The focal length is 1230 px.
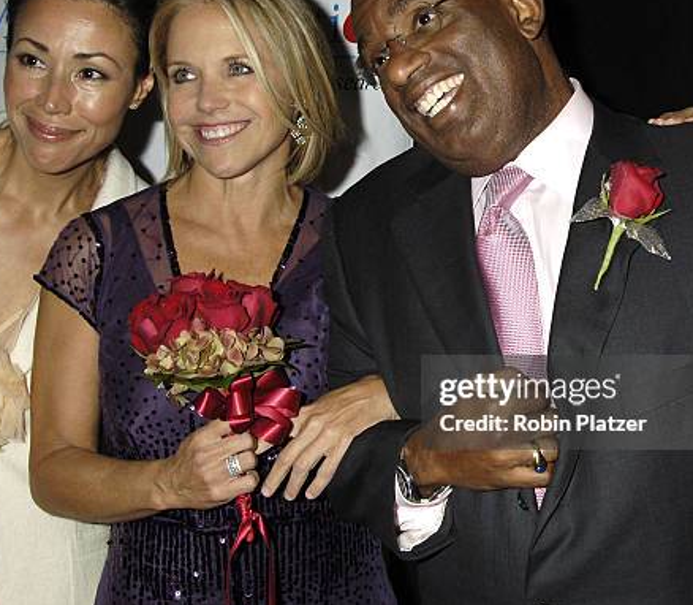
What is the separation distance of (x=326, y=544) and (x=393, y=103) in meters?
0.96

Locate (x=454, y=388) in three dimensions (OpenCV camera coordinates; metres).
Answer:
(0.18, 0.14, 2.07)

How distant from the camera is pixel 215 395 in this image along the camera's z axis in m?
2.23

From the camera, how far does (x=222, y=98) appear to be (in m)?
2.55

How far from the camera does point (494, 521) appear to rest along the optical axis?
207 cm

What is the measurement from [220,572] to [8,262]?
918 millimetres

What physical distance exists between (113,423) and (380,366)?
638mm

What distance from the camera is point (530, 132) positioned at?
2.18m

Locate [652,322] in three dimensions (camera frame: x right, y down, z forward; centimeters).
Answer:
(49, 3, 197)

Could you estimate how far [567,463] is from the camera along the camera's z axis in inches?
78.0

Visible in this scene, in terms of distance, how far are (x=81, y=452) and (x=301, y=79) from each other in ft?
2.96

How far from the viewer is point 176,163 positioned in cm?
277

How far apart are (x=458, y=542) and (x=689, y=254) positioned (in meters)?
0.62

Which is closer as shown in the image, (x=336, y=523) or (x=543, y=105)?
(x=543, y=105)

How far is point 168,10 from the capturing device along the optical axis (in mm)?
2656

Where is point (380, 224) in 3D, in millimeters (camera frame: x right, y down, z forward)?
(65, -150, 2353)

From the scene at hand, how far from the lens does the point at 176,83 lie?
263 centimetres

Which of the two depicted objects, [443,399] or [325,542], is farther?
[325,542]

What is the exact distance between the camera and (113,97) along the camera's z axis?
9.34 ft

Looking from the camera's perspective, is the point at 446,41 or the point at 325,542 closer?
the point at 446,41

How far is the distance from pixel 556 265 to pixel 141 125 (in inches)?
78.3
